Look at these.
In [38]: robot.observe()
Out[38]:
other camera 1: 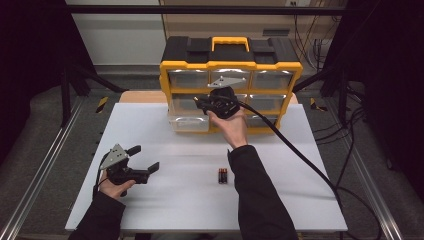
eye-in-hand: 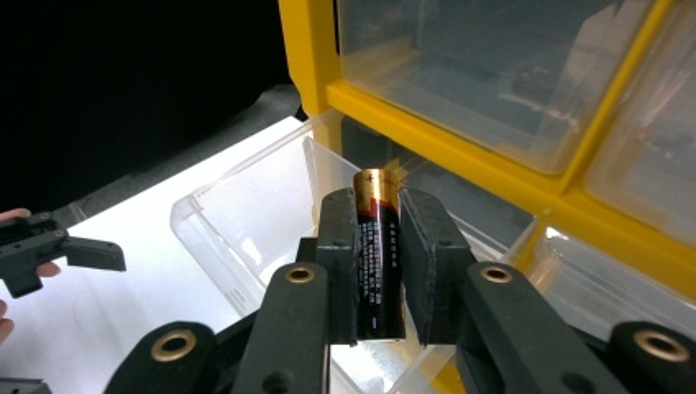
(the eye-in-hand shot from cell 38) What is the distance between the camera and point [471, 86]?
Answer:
Close to 137 mm.
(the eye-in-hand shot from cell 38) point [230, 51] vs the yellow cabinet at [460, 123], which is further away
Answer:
Point [230, 51] is the more distant one.
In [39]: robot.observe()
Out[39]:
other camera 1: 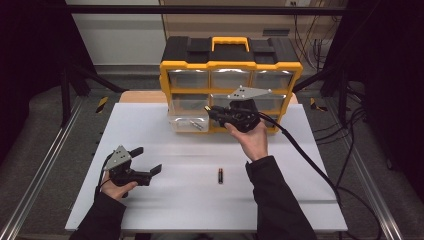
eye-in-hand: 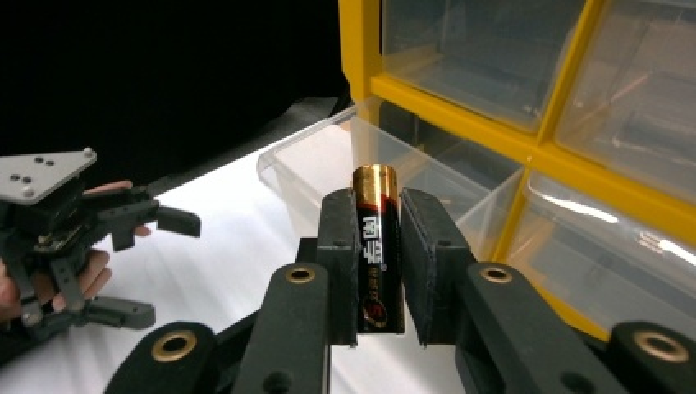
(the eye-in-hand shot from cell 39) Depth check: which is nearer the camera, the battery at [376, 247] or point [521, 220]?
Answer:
It looks like the battery at [376, 247] is nearer.
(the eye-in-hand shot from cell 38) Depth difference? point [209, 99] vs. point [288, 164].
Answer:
Something like 1175 mm.
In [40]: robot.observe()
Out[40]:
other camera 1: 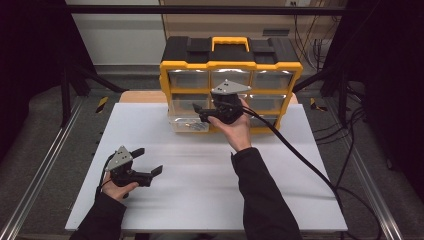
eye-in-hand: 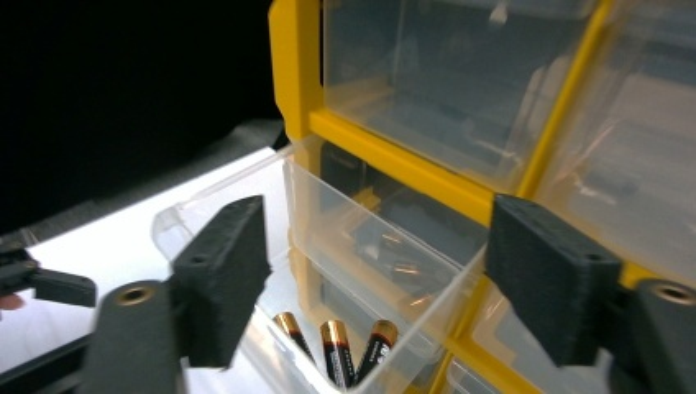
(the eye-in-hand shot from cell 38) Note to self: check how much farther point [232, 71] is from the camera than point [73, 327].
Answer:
It's 1052 mm deeper.
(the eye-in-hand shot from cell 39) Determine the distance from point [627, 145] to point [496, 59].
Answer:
It's about 73 mm.
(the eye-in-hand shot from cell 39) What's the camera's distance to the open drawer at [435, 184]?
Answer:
The camera is 218 mm from the open drawer at [435, 184].
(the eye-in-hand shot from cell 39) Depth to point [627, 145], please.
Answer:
Depth: 155 mm.
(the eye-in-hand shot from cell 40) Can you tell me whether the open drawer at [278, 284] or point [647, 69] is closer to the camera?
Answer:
That's point [647, 69].
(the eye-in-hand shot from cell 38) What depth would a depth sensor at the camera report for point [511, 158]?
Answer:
Estimated at 138 mm.
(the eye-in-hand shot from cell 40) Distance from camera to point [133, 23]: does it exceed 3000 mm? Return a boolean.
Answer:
false
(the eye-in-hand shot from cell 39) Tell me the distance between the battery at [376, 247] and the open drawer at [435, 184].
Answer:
The distance is about 139 mm.
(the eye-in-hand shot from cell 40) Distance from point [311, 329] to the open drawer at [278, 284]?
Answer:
Looks like 64 mm.
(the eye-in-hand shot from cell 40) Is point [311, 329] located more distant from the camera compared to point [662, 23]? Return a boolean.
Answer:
true
